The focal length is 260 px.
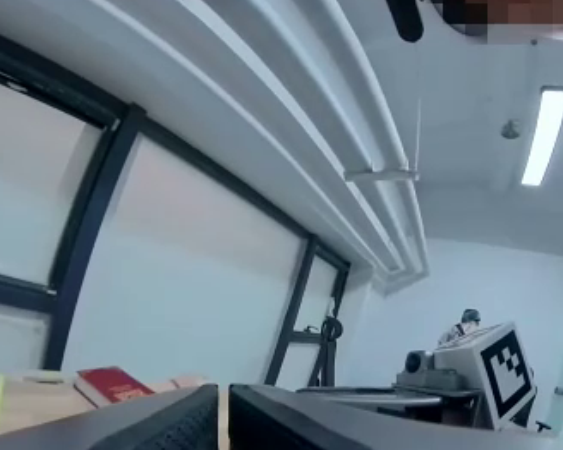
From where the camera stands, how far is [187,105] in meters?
1.018

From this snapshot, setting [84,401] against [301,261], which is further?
[301,261]

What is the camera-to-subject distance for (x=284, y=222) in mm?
2041

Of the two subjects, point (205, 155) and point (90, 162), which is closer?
point (90, 162)

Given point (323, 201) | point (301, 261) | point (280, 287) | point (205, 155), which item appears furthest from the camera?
point (301, 261)

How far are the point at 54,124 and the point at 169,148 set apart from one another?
1.815ft

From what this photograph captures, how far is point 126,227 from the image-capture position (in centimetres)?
106.2

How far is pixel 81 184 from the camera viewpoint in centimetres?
87.3

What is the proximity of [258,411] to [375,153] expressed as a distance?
4.989ft

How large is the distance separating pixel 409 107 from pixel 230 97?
2000 millimetres

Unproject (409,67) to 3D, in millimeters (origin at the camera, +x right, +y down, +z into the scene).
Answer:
(1095, -1297, 1999)

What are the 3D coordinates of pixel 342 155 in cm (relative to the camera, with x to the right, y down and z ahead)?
(35.6, -40.1, 151.8)

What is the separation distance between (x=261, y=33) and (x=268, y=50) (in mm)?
78

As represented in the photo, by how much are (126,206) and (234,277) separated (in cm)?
85.0

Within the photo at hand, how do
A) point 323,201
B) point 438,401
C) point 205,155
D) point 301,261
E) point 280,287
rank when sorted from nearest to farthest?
point 438,401
point 205,155
point 323,201
point 280,287
point 301,261

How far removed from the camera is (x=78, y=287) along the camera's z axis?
31.34 inches

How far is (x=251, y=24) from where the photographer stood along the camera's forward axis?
2.664 feet

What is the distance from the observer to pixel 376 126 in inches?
47.28

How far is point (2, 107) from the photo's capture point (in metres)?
0.592

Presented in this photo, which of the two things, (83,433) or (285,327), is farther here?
(285,327)

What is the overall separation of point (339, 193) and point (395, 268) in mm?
2174

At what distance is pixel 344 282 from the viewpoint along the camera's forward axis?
10.031ft

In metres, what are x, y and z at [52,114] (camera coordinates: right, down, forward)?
(-0.888, -0.491, 0.761)
